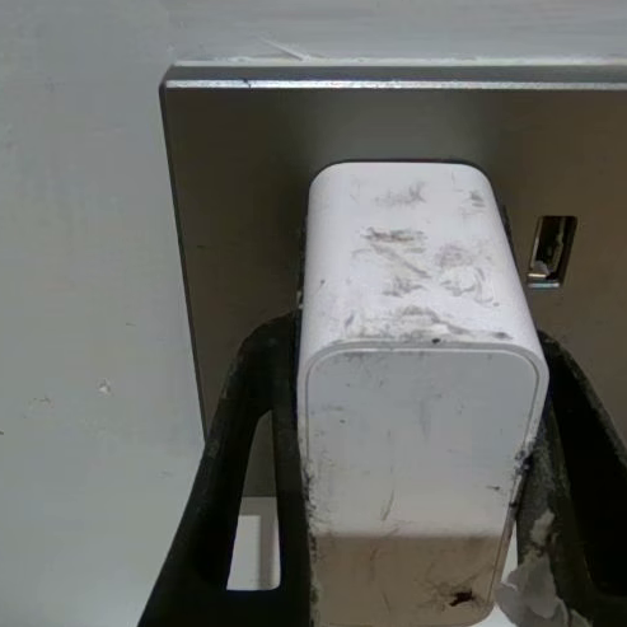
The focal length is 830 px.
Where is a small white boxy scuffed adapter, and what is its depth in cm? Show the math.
Pixel: (422, 375)
Edge pixels: (296, 396), (542, 406)
Apparent span = √((542 - 296)² + (406 - 396)²) = 246 px
True span ≈ 3.1 cm
Distance = focal length × true span / apparent span = 830 × 3.1 / 246 = 10.5 cm
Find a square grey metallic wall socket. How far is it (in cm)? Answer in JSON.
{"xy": [603, 143], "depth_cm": 12.3}
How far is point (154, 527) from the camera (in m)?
0.201
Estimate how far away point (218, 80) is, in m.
0.117
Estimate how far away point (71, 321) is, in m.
0.158
